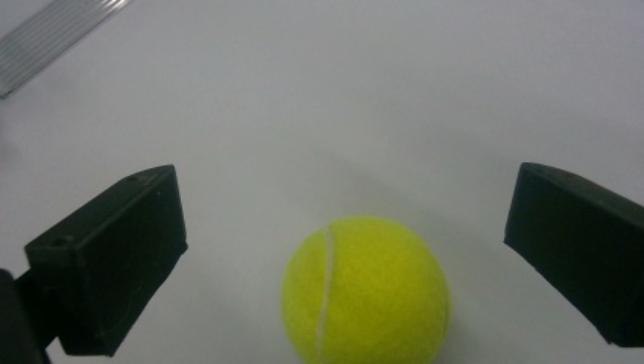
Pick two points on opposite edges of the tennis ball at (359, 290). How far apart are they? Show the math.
Actual span ≈ 6.0 cm
Opposite edges: (283, 290), (447, 290)
Apparent span = 447 - 283 = 164 px
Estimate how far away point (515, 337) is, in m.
0.144
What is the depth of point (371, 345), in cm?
10.2
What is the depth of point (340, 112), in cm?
21.9
